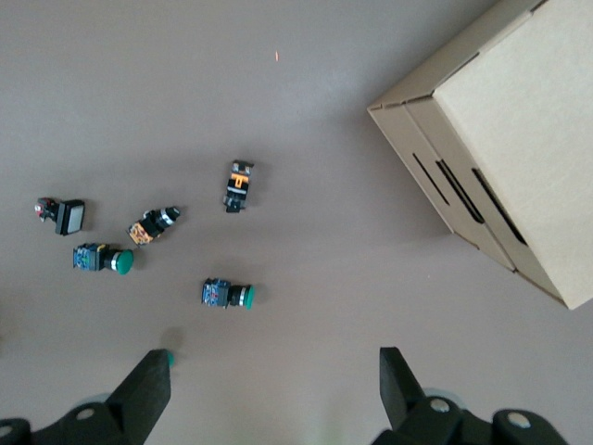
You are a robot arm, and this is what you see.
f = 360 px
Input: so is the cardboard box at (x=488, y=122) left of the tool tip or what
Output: Nope.
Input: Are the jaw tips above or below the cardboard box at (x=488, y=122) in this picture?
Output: Below.
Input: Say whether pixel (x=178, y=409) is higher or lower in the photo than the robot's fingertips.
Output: Lower.
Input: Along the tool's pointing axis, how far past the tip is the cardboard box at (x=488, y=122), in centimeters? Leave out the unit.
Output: 13
